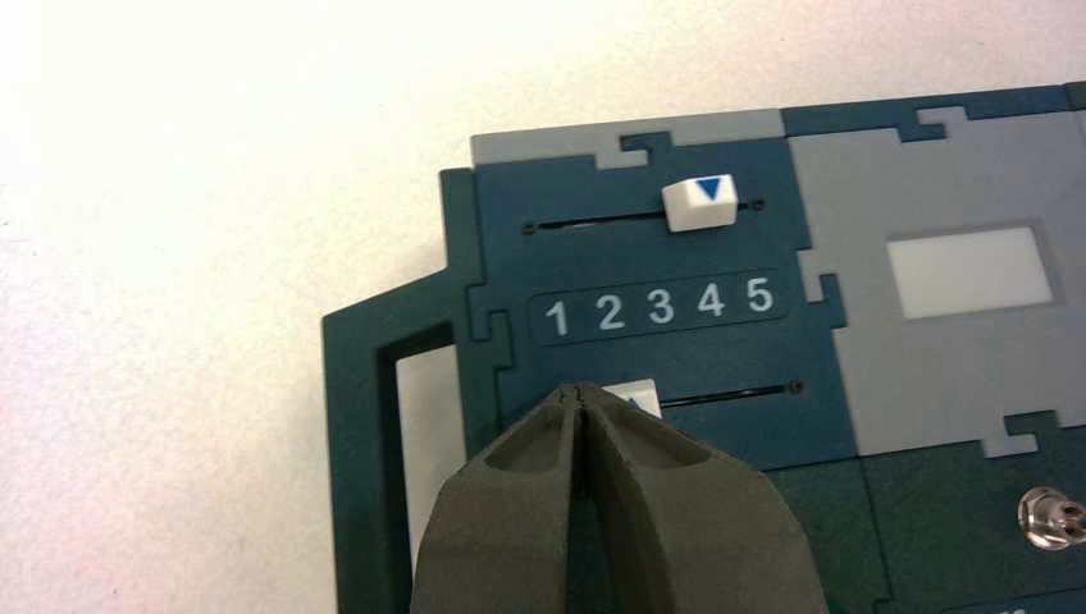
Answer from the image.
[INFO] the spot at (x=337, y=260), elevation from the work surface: 0.0 centimeters
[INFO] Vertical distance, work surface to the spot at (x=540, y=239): 8.8 centimeters
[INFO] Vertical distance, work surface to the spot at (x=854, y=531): 8.9 centimeters
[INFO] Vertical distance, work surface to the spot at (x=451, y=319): 8.8 centimeters
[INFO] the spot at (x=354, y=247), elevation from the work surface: 0.0 centimeters
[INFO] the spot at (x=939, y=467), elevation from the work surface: 8.9 centimeters
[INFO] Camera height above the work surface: 24.4 centimeters
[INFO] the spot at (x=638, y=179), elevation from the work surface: 8.8 centimeters
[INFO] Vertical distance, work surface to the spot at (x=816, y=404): 8.9 centimeters
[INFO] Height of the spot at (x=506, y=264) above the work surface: 8.8 centimeters
